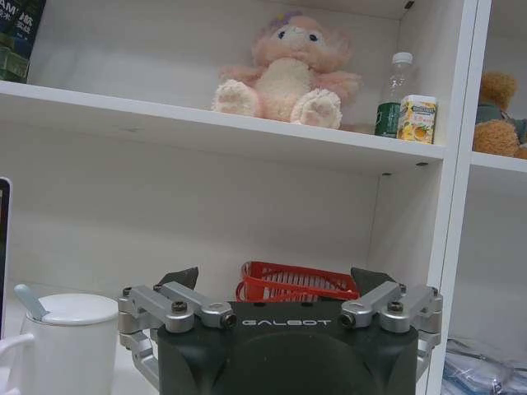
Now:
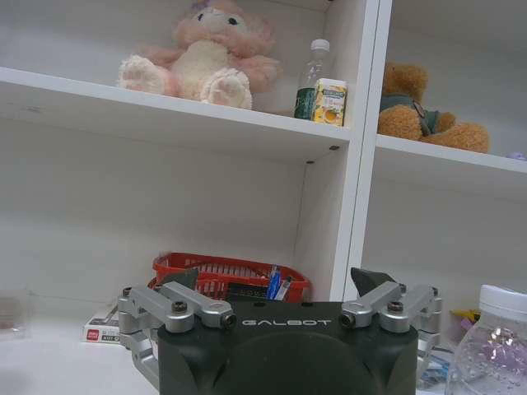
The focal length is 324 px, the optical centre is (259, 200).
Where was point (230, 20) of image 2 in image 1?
[310, 36]
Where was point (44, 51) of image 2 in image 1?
[132, 72]
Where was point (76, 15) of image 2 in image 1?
[160, 37]
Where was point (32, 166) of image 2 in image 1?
[122, 179]
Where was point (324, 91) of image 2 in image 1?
[413, 108]
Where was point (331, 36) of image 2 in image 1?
[411, 46]
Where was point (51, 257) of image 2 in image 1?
[139, 263]
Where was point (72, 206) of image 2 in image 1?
[157, 216]
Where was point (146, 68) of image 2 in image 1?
[242, 92]
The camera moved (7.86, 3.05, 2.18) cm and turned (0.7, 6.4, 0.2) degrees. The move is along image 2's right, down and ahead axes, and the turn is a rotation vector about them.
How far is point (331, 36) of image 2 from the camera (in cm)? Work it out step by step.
In image 1: (411, 46)
Lens distortion: small
Corrected for the turn = (411, 46) rotated by (-0.7, -6.4, -0.2) degrees = (368, 57)
Parallax in x = 368 - 331 = 37 px
Pixels from centre = 368 - 259 = 109 px
Depth = (focal length · move right - pixels from centre · move ahead) / parallax = (324 · 7.86 - 109 · 2.18) / 37 = (2546.64 - 237.62) / 37 = 2309.02 / 37 = 62.4 cm
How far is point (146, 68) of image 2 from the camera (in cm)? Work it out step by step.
In image 1: (242, 92)
Lens distortion: small
Corrected for the turn = (242, 92) rotated by (-0.7, -6.4, -0.2) degrees = (205, 95)
Parallax in x = 205 - 146 = 59 px
Pixels from centre = 205 - 259 = -54 px
Depth = (focal length · move right - pixels from centre · move ahead) / parallax = (324 · 7.86 - (-54) · 2.18) / 59 = (2546.64 - (-117.72)) / 59 = 2664.36 / 59 = 45.2 cm
